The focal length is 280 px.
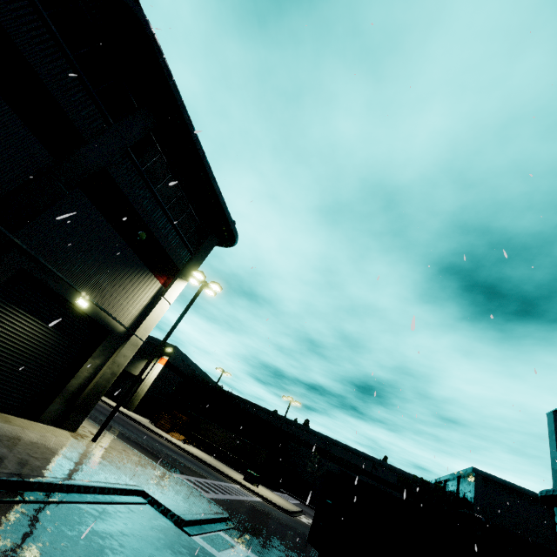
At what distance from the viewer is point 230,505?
16.8 metres

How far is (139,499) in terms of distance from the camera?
389 inches

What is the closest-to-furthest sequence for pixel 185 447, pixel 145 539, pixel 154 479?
pixel 145 539 → pixel 154 479 → pixel 185 447

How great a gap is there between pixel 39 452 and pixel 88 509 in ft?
8.73

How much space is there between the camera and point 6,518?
5.48 metres

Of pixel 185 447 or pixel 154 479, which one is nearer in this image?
pixel 154 479

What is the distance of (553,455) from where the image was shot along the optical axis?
2081cm

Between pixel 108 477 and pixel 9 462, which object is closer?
pixel 9 462

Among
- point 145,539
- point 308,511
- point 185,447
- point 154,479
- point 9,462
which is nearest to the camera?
point 9,462

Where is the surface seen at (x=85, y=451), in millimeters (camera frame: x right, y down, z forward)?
(-7744, 6940, 11188)

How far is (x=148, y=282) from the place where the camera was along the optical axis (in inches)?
600

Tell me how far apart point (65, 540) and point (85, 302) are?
8.84 metres

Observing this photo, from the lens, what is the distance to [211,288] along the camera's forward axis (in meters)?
18.6

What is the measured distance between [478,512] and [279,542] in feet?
154

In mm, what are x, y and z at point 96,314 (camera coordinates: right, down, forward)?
(-8496, 1683, 12977)

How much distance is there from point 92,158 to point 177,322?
9.25 meters

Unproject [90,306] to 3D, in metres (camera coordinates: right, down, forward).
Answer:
(-8.53, 1.29, 12.67)

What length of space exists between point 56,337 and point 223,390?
2183 inches

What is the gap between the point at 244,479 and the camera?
3073 cm

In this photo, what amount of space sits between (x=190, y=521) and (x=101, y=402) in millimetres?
32569

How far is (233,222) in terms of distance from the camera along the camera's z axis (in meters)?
19.0

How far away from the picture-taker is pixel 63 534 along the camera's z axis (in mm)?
5906

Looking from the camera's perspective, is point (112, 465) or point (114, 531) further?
point (112, 465)
